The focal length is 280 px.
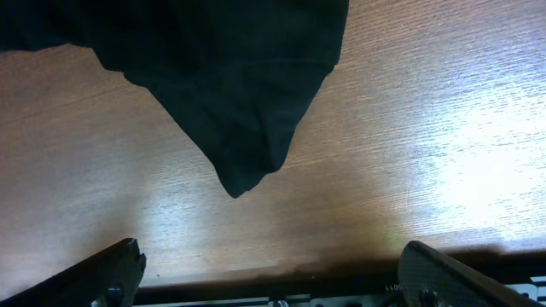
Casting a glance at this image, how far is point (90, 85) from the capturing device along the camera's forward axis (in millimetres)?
246

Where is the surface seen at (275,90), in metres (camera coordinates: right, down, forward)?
(0.004, -0.046, 0.205)

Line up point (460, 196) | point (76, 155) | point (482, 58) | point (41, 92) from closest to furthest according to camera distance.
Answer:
point (482, 58)
point (460, 196)
point (41, 92)
point (76, 155)

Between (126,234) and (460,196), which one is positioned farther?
(126,234)

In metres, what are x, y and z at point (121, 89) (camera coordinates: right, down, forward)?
(-0.131, -0.056, 0.243)

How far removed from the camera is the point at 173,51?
205 millimetres

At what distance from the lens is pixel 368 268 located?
0.29m

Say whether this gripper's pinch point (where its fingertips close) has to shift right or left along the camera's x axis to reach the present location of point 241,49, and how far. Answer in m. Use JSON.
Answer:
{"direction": "left", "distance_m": 0.020}

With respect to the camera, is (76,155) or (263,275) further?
(263,275)

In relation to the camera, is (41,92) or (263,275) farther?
(263,275)

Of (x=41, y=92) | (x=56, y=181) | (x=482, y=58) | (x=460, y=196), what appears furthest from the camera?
(x=56, y=181)

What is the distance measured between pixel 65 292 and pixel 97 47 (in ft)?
0.68

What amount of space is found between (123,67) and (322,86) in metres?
0.16

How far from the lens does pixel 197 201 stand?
0.29 meters

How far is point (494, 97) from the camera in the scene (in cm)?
19.8

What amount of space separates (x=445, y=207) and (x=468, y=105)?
0.09 metres

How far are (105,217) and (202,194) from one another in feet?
0.44

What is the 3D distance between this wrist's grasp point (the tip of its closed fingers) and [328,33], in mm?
152

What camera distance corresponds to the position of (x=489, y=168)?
0.729 feet

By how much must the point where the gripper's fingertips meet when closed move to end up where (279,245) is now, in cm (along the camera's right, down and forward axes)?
(1.0, 6.4, 20.0)

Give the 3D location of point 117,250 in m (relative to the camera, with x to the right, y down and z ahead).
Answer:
(-0.046, 0.029, 0.082)

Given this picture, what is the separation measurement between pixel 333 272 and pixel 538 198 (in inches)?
7.60

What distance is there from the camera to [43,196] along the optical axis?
0.32 meters

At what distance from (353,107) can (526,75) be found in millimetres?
116

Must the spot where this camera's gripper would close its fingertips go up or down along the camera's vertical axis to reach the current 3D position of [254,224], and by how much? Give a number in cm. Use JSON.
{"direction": "down", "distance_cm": 4.0}

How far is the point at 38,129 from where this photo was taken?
27.7 cm

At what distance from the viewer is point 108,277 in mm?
76
